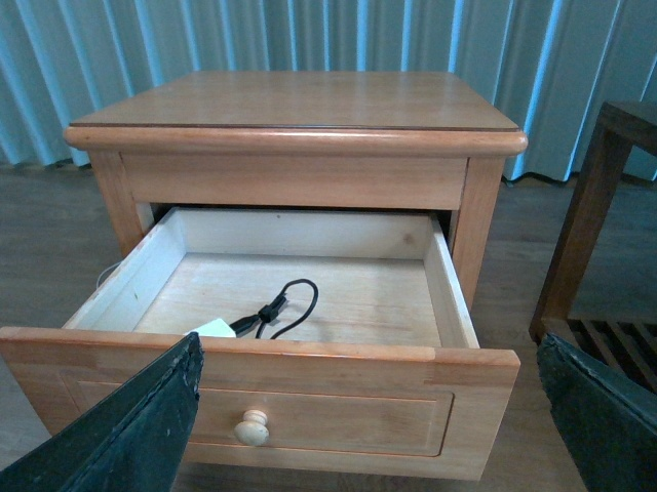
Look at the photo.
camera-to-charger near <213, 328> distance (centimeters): 41
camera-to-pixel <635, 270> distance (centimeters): 102
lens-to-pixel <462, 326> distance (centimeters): 34
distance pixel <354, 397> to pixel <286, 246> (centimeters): 29
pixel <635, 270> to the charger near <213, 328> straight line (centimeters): 108
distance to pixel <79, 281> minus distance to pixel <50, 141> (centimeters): -62
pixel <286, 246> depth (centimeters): 54
